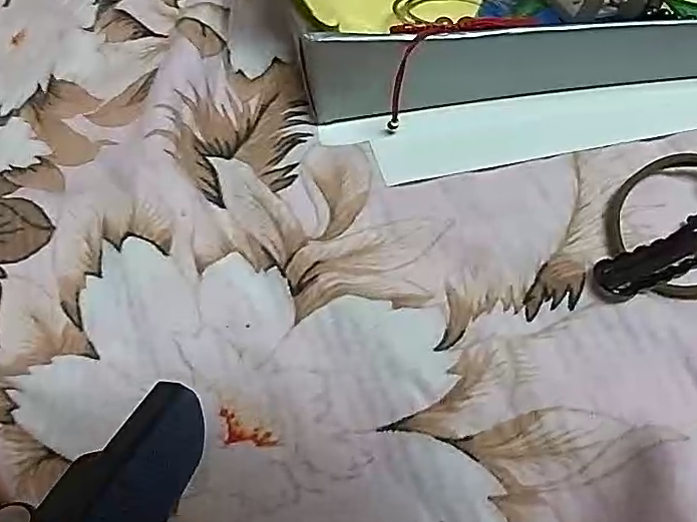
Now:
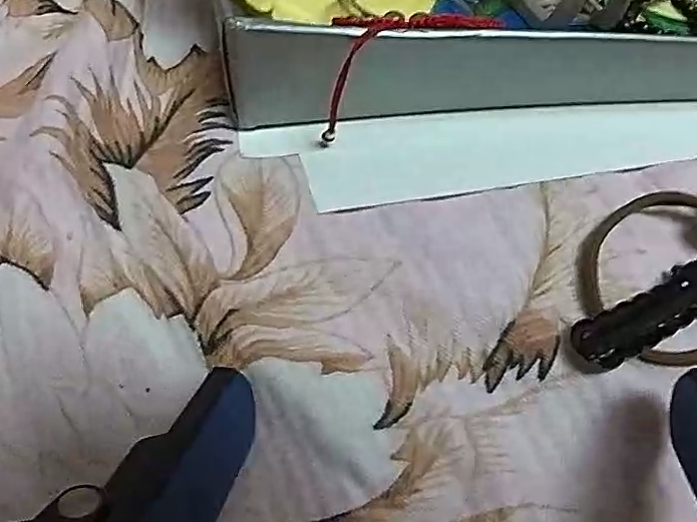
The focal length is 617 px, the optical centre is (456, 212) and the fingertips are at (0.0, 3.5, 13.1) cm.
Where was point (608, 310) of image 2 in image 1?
[628, 252]
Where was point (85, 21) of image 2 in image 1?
[179, 42]
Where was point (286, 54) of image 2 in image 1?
[352, 60]
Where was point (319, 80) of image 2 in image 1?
[382, 80]
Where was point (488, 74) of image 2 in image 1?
[526, 65]
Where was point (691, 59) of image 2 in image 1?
out of view
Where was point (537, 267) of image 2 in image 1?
[569, 220]
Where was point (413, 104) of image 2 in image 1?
[464, 94]
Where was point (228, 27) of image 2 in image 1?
[303, 41]
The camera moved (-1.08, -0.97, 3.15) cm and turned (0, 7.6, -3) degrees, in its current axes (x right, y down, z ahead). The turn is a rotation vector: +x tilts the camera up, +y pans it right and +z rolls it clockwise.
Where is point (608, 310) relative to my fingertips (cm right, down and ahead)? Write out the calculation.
Match in image 1: (628, 252)
Lens distortion: small
Corrected for the turn = (628, 252) rotated by (0, -7.6, 3) degrees = (540, 258)
Disparity in x = 540 - 608 = -68 px
Pixels from centre = 540 - 456 = 84 px
Depth = (focal length * move right - pixels from centre * move ahead) / disparity = (617 * (-1.08) - 84 * 3.15) / (-68) = (-666.36 - 264.6) / (-68) = -930.96 / (-68) = 13.7 cm
Right of the camera = (x - centre x) * depth / focal length = (608 - 456) * 13.7 / 617 = 3.4 cm
Down from the camera = (y - centre y) * depth / focal length = (310 - 212) * 13.7 / 617 = 2.2 cm
Offset = (right, down, depth) - fingertips = (3.4, 2.2, 13.7) - (0.0, 3.5, 13.1) = (3.4, -1.3, 0.6) cm
If I closed now, would that point be between the fingertips? maybe
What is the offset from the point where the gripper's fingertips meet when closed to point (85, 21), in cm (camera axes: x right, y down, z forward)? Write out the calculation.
Match in image 1: (179, 42)
Lens distortion: too large to triangulate
Depth ~ 15.0 cm
Right of the camera ~ -10.8 cm
Down from the camera ~ -5.6 cm
Offset = (right, down, depth) - fingertips = (-10.8, -5.6, 15.0) - (0.0, 3.5, 13.1) = (-10.8, -9.1, 1.9) cm
If I closed now, would that point be between the fingertips? no
